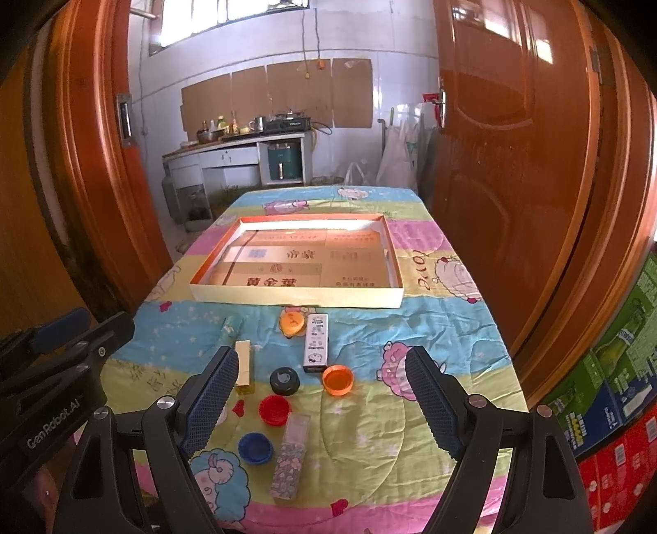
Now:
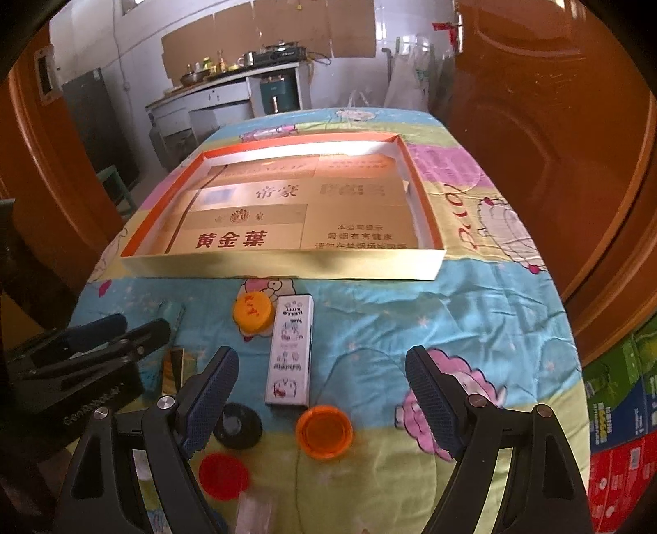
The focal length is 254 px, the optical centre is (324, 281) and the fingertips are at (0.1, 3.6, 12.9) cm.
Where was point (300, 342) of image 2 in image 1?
[322, 336]
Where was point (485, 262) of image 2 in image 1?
[435, 298]
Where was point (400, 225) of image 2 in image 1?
[380, 278]
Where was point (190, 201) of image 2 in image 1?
[236, 254]
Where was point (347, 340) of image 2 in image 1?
[348, 337]
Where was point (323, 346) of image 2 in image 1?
[335, 340]
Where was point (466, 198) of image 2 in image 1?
[428, 258]
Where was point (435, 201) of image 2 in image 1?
[404, 262]
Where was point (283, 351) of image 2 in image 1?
[313, 340]
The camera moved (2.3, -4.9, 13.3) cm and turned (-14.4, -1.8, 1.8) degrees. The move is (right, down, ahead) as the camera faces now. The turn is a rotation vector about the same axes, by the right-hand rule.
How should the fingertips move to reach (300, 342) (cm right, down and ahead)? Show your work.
Match in image 1: (322, 336)
Lens distortion: small
With the camera's turn undone = (322, 336) rotated by (14.4, 1.8, -1.8) degrees = (331, 271)
Parallax in y = 271 - 342 = -71 px
Pixels from centre = 271 - 281 = -10 px
Depth = (focal length * move down - pixels from centre * move ahead) / parallax = (254 * (-4.9) - (-10) * 13.3) / (-71) = (-1244.6 - (-133)) / (-71) = -1111.6 / (-71) = 15.7 cm
Right of the camera = (x - centre x) * depth / focal length = (300 - 324) * 15.7 / 254 = -1.5 cm
Down from the camera = (y - centre y) * depth / focal length = (342 - 281) * 15.7 / 254 = 3.8 cm
Offset = (right, down, depth) - fingertips = (-1.5, 3.8, 15.7) - (0.1, 3.6, 12.9) = (-1.6, 0.2, 2.8) cm
Would closing now pinch that exact spot? no
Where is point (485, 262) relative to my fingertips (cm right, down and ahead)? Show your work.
Match in image 1: (435, 298)
Lens distortion: too large to triangulate
Estimated depth ≈ 19.2 cm
Right of the camera ≈ 14.4 cm
Down from the camera ≈ -1.7 cm
Offset = (right, down, depth) - fingertips = (14.4, -1.7, 19.2) - (0.1, 3.6, 12.9) = (14.3, -5.3, 6.3) cm
Would closing now pinch that exact spot? no
